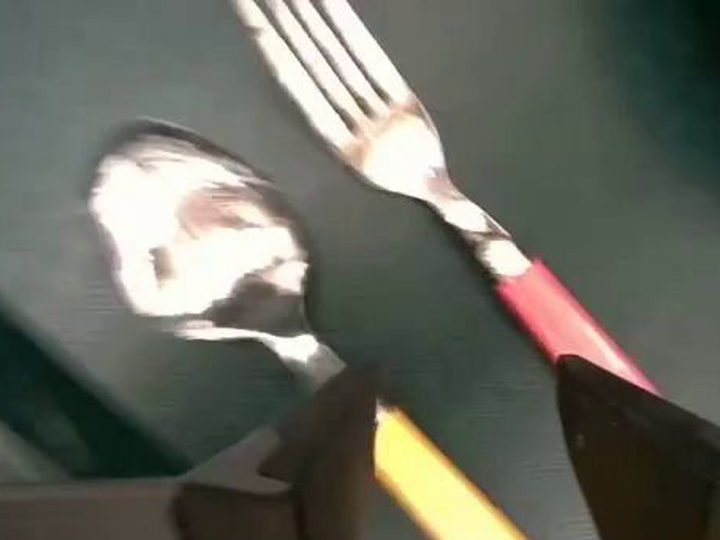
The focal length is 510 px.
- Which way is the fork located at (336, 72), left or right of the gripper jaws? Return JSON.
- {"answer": "left"}
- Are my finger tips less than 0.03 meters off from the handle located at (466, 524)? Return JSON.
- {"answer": false}
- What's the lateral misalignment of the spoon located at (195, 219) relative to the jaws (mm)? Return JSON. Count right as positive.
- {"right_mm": -68}
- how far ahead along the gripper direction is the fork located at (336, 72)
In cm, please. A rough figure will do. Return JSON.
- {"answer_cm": 6}
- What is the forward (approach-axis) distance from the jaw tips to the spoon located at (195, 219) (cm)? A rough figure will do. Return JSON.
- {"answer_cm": 3}
